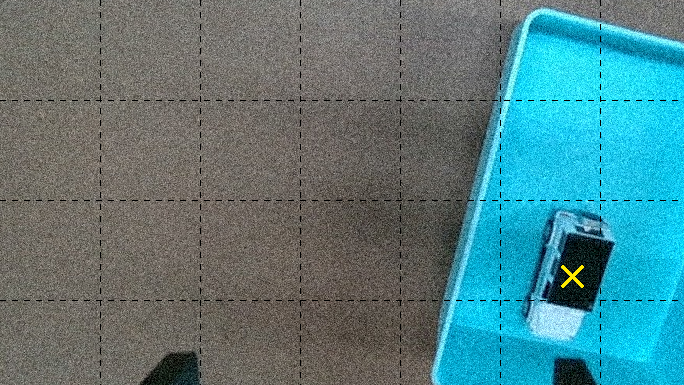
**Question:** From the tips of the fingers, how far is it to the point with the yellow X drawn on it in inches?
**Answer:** 15.8 inches

